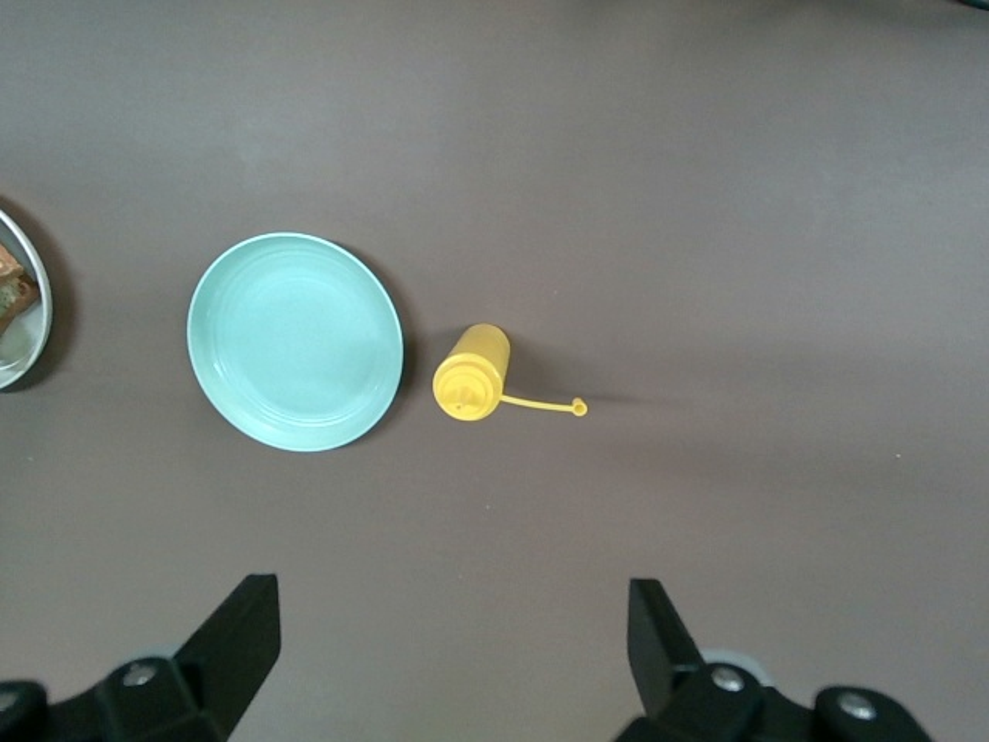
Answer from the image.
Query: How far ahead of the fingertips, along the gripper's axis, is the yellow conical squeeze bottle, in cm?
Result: 23.8 cm
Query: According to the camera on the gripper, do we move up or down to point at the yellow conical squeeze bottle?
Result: Up
